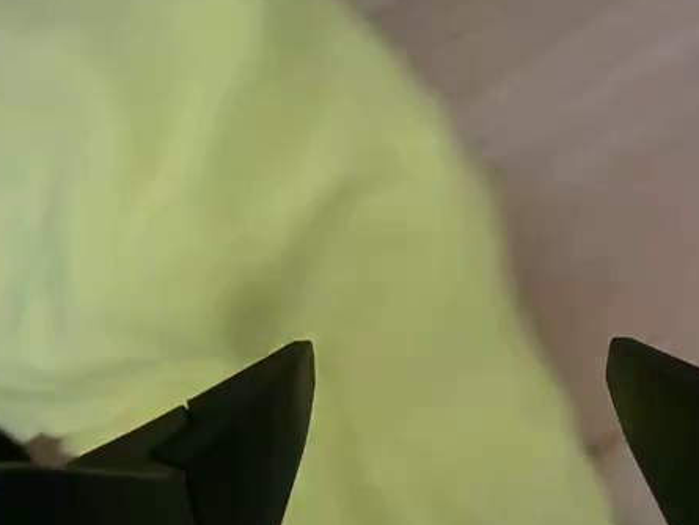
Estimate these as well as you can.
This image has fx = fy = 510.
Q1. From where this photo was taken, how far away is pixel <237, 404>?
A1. Estimated at 77 mm.

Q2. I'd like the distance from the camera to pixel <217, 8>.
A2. Its depth is about 134 mm.

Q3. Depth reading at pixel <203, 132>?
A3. Its depth is about 134 mm.

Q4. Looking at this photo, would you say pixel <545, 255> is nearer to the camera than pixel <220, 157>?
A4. No

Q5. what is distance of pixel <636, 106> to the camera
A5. 182 mm.

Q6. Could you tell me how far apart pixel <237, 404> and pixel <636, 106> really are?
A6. I'd say 182 mm.

